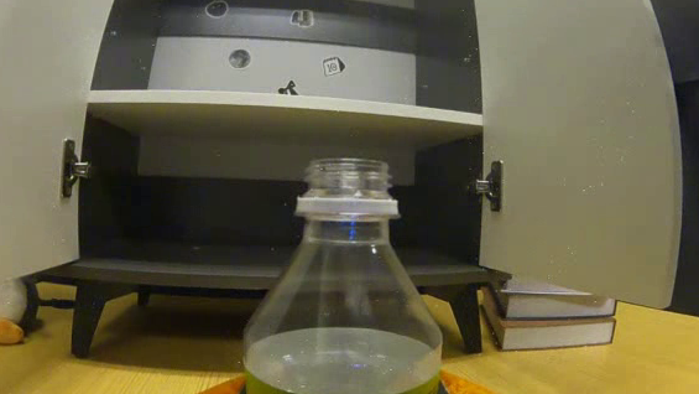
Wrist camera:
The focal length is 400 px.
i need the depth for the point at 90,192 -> 0.356 m or so.
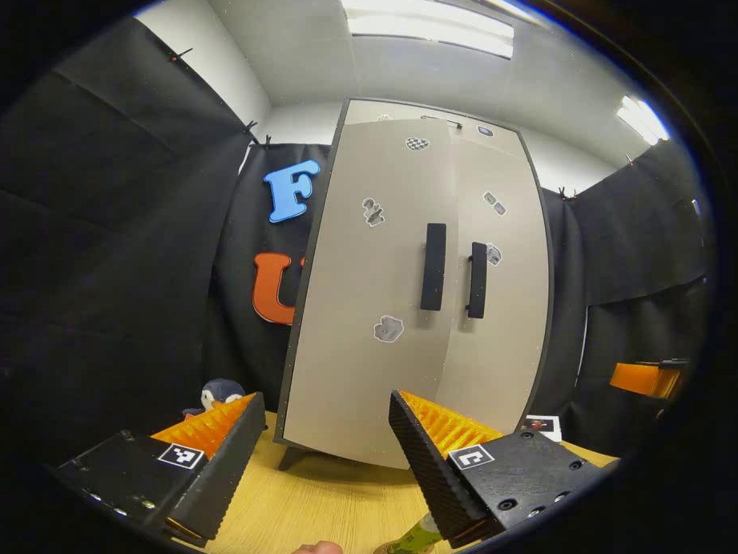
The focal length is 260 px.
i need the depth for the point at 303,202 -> 0.983 m or so.
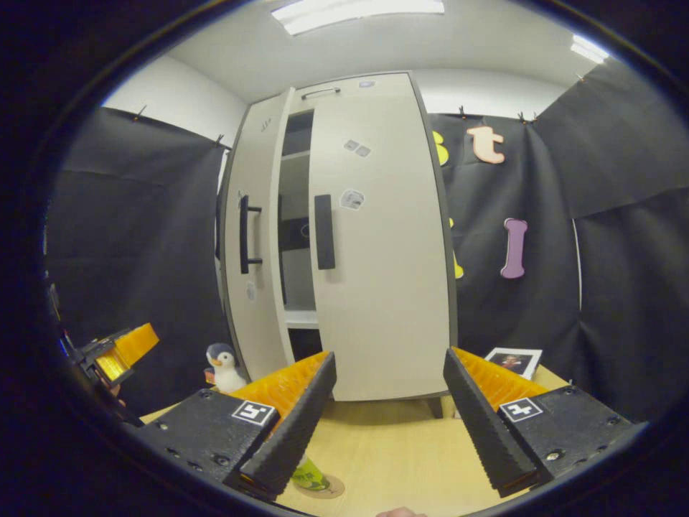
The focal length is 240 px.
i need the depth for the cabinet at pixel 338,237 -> 0.411 m or so.
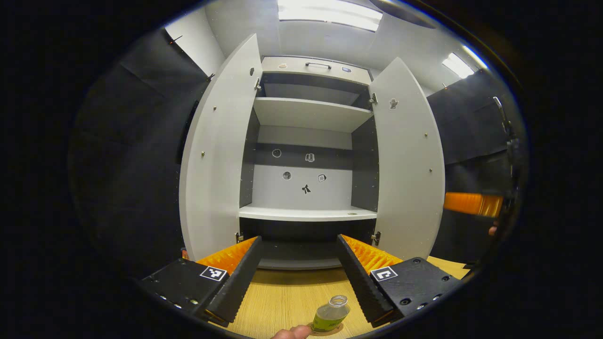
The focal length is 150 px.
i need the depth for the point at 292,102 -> 0.487 m or so.
